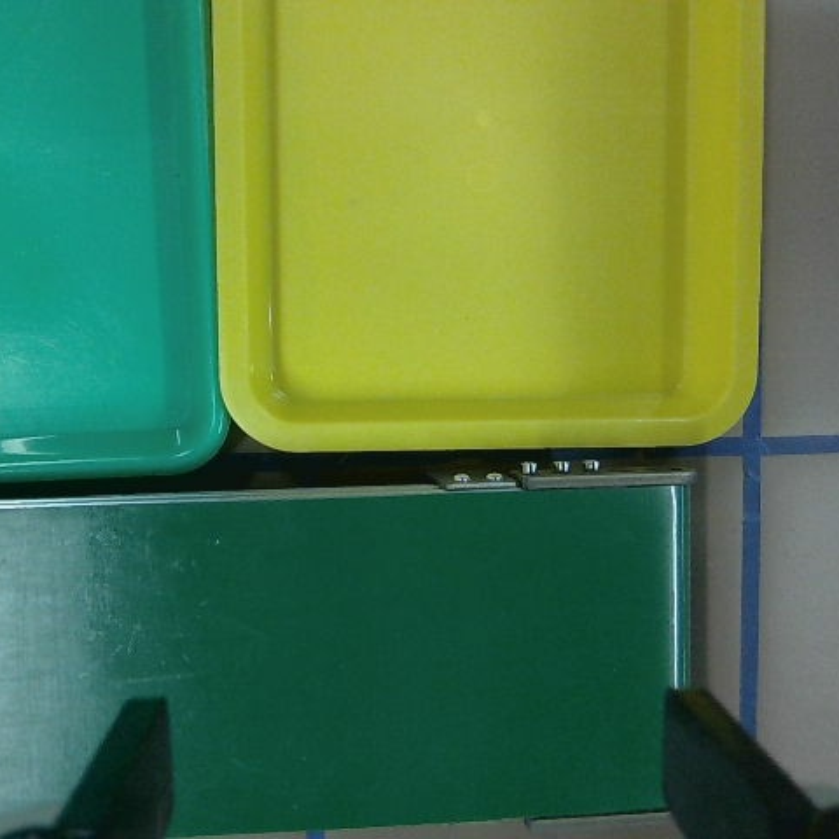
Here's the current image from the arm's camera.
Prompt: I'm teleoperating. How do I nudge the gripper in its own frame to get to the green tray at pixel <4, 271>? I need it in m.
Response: 0.19 metres to the left, 0.10 metres up, 0.26 metres forward.

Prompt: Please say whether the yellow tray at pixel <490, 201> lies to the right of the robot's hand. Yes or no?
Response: Yes.

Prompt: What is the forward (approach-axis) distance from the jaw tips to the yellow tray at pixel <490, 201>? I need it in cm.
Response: About 27 centimetres.

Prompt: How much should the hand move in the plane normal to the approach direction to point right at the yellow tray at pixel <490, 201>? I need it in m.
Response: 0.06 metres to the right, 0.14 metres up.

